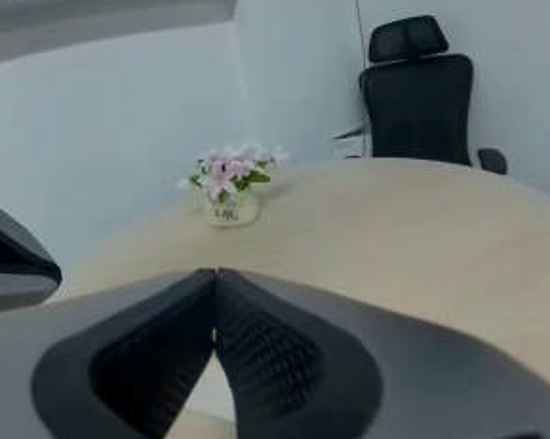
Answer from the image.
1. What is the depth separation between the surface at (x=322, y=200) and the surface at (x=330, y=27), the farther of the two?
48.9 centimeters
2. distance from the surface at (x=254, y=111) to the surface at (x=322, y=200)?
64.2 centimeters
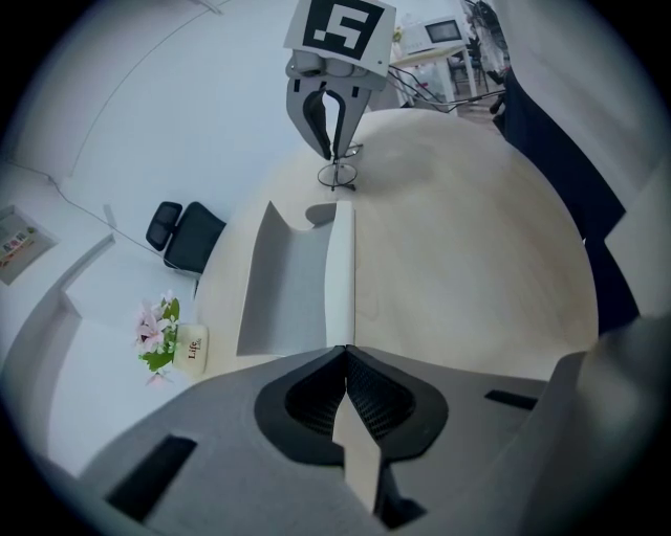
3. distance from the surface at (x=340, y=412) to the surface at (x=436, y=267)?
13.5 centimeters
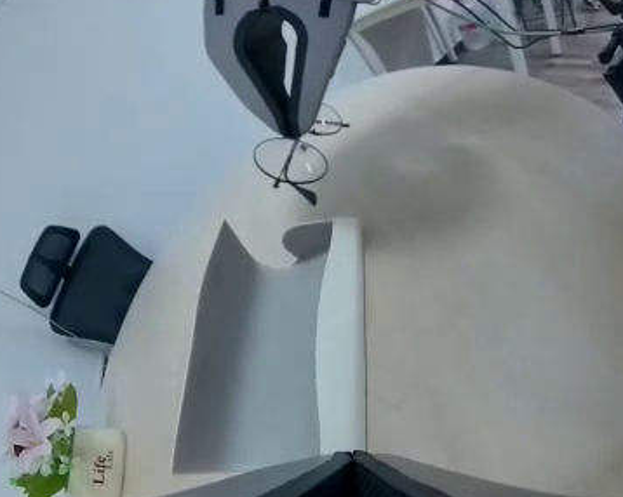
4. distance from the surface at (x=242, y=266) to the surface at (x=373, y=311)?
10.6 centimeters
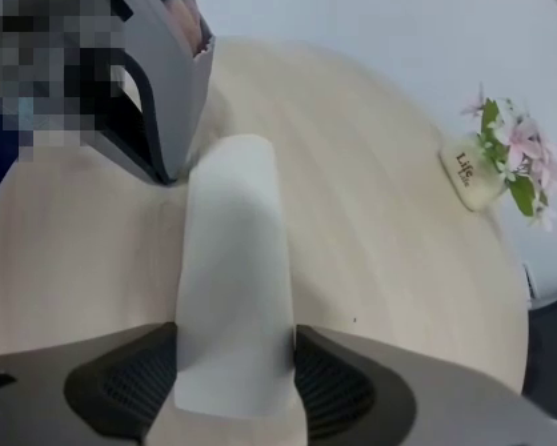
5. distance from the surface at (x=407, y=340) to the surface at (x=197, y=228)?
18.9 centimeters
